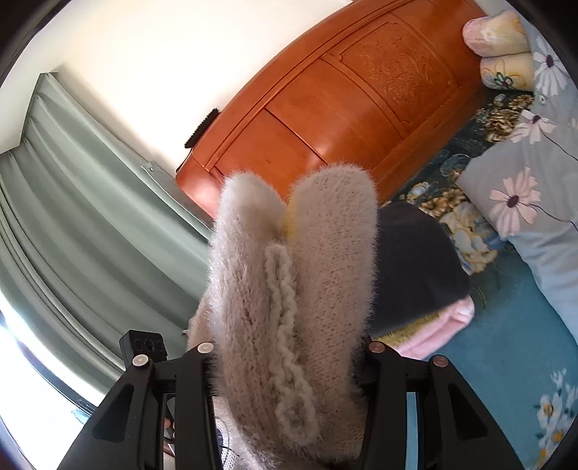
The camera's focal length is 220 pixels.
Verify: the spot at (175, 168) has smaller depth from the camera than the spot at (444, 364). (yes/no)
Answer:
No
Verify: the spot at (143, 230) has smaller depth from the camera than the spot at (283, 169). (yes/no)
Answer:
No
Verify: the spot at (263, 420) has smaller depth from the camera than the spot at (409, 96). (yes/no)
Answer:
Yes
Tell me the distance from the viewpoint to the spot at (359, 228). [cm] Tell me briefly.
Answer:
Approximately 8 centimetres.
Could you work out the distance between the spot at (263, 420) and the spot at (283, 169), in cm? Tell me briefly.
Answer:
I'd say 70 centimetres.
